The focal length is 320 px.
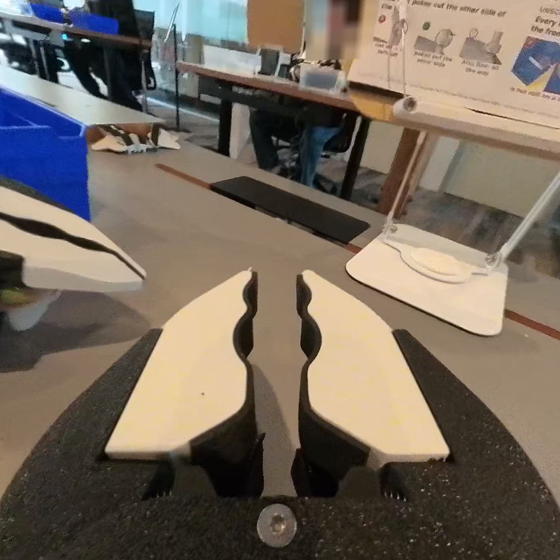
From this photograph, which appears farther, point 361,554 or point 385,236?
point 385,236

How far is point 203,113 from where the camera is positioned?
5.008 metres

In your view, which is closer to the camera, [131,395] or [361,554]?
[361,554]

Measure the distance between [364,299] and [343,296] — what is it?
23.5 centimetres

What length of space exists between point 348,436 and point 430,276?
1.203 ft

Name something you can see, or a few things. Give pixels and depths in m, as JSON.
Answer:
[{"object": "blue bin", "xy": [16, 149], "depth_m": 0.280}, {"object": "instruction sheet", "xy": [518, 11], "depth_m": 0.300}]

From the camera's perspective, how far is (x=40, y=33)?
269.8 cm

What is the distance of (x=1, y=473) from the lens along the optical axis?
151 mm

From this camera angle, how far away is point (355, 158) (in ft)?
6.467

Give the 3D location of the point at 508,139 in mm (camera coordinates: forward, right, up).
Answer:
(312, 212, 128)

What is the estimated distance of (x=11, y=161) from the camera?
0.924ft

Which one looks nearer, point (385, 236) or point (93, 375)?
point (93, 375)

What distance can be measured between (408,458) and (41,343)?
0.248 m

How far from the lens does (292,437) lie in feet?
0.628

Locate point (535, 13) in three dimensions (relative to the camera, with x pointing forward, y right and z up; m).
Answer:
(0.296, 0.219, 0.226)

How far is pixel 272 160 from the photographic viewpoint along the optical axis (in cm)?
245.4

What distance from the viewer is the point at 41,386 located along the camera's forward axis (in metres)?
0.193

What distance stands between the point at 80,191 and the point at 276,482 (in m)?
0.335
